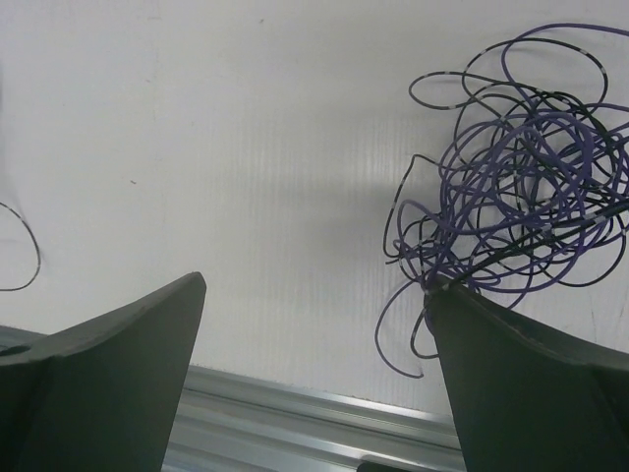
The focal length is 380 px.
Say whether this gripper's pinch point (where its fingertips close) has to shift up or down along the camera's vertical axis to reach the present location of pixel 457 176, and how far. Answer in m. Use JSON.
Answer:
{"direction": "up", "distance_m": 0.055}

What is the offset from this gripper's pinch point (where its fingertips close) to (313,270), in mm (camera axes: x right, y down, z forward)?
(-1, 9, 131)

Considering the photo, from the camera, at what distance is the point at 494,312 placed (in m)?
0.102

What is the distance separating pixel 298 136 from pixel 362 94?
51 millimetres

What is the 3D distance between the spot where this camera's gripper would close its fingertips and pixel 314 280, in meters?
0.133

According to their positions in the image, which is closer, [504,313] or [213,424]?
[504,313]

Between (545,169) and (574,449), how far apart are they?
0.593ft

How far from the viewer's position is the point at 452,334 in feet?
0.400

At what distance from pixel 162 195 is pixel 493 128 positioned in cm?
24.3

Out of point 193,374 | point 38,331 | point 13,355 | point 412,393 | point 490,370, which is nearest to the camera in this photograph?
point 13,355

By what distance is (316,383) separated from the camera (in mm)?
294

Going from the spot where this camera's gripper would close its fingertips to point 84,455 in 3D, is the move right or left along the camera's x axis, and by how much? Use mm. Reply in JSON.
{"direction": "left", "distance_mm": 45}

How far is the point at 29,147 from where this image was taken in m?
0.332

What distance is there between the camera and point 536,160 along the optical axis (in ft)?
0.707

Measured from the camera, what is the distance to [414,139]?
0.250 metres

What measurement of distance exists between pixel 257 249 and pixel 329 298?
6.5cm

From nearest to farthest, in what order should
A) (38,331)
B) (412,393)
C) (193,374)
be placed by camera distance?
1. (412,393)
2. (193,374)
3. (38,331)

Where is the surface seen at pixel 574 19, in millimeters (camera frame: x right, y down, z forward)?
(146, -122, 218)

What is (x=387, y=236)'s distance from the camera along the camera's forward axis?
10.36 inches

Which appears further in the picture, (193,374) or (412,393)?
(193,374)

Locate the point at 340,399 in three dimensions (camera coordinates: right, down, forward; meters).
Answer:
(0.019, 0.126, 0.291)

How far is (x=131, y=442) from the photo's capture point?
0.305 feet

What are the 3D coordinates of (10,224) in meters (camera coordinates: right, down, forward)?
(-0.283, -0.009, 0.352)

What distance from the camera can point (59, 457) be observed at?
71 millimetres

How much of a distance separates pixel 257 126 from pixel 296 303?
0.132 metres

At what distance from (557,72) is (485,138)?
0.053m

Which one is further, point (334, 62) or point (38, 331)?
point (38, 331)
